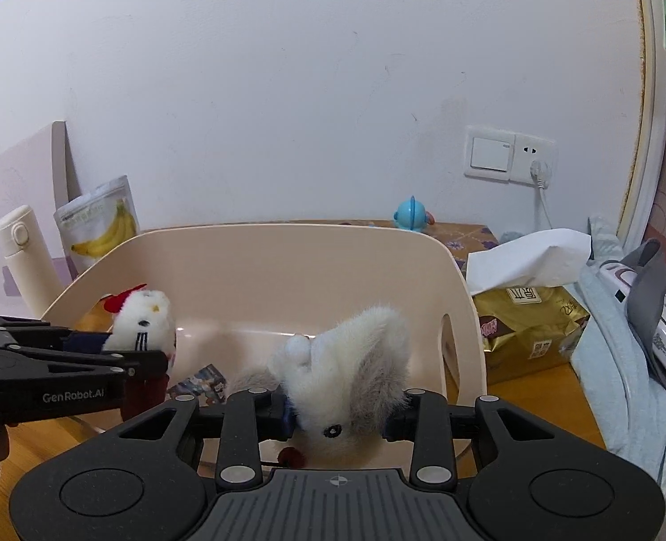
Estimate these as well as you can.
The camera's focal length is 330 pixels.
From where this photo was taken, how far away is pixel (514,258)? [meters]
=> 0.258 meters
Give an estimate of the distance between pixel (514,258) and pixel (554,62). [meters]
=> 0.438 meters
how far away is pixel (82,390) from the camera in this shot
[meters]
=> 0.109 meters
Ranking pixel (266,186) and pixel (623,331) by distance from the camera, which comes out farther?
=> Pixel (266,186)
How much distance separates the camera from pixel (600,173)? [meters]
=> 0.479 meters
